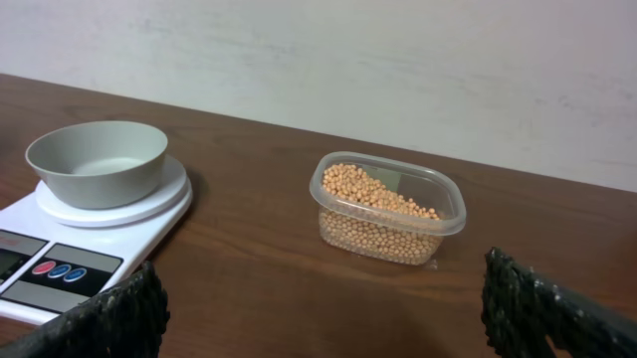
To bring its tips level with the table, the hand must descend 16.8 cm.
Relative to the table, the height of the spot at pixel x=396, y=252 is 2.5 cm.
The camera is 24.7 cm above the table.
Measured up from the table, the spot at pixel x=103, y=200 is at 5.5 cm.
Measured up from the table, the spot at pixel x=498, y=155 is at 2.0 cm.
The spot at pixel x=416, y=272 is 0.0 cm above the table.
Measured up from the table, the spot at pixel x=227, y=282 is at 0.0 cm.
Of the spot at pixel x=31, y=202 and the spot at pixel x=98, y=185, the spot at pixel x=98, y=185 is higher.
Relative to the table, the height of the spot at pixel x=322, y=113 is 3.8 cm.
